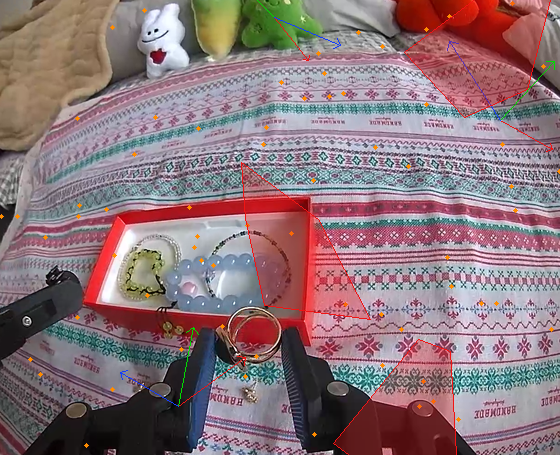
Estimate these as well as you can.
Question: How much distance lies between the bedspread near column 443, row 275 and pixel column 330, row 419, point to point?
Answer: 17.5 cm

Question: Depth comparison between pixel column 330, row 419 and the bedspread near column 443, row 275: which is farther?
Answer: the bedspread near column 443, row 275

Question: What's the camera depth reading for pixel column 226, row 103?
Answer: 38.1 cm

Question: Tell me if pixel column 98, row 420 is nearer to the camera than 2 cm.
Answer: no

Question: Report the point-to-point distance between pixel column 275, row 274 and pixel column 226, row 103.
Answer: 29.5 cm

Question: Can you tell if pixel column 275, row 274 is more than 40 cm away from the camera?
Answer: no

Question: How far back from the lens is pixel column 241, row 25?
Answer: 50.8 cm

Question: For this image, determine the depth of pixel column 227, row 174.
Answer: 29.5 cm

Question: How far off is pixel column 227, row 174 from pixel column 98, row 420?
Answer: 26.6 cm

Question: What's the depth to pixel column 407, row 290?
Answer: 20.1 cm

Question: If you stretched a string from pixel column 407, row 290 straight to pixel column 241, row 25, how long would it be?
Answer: 60.9 cm

